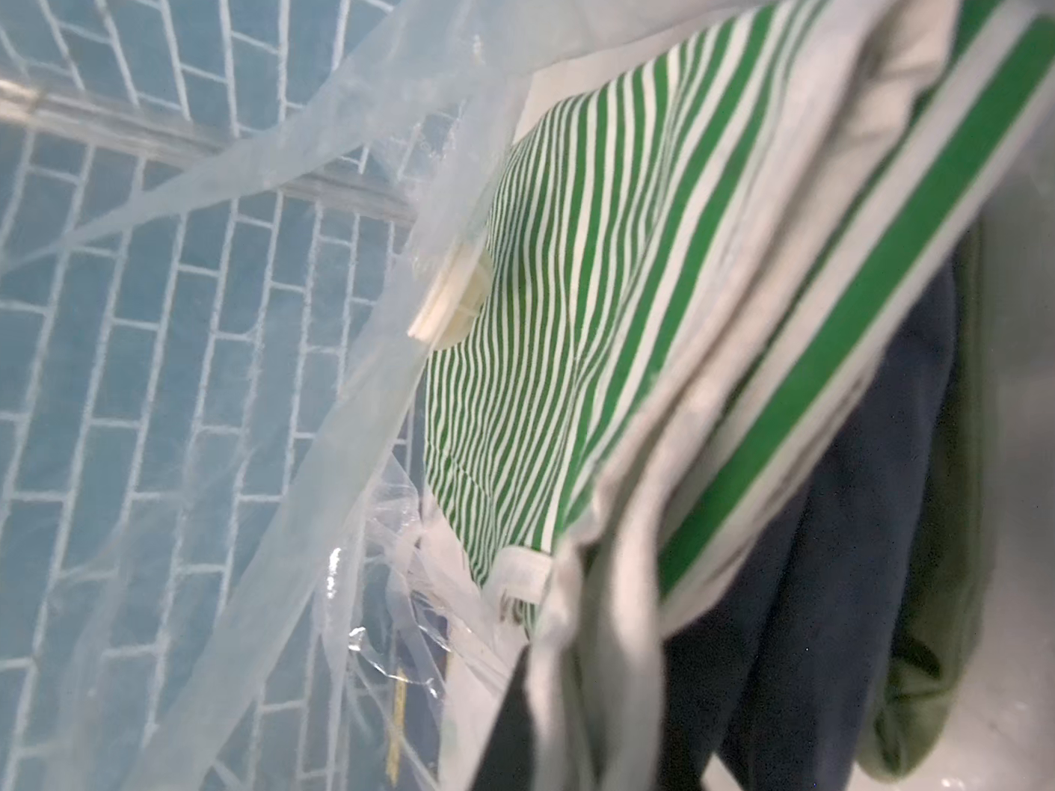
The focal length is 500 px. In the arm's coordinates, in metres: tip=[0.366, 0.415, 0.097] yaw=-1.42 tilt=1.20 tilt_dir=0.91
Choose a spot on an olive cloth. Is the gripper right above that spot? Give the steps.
Olive cloth: at (937, 533)
Where the gripper would land: (830, 625)
Error right in the picture ~ 0.030 m
Error up in the picture ~ 0.022 m
Picture right, in the arm's axes = (cos(yaw), sin(yaw)) = (cos(-1.42), sin(-1.42)) = (0.150, -0.989)
Picture up, in the arm's axes = (-sin(yaw), cos(yaw)) = (0.989, 0.150)
Move = error right * picture right + error up * picture up = 0.030 * (0.150, -0.989) + 0.022 * (0.989, 0.150) = (0.026, -0.026) m
New position = tip + move = (0.366, 0.415) + (0.026, -0.026) = (0.392, 0.389) m
Length of the move = sqrt(0.026**2 + (-0.026)**2) = 0.037 m
Lined up (within 0.02 m)? 0.037 >= 0.02, so no
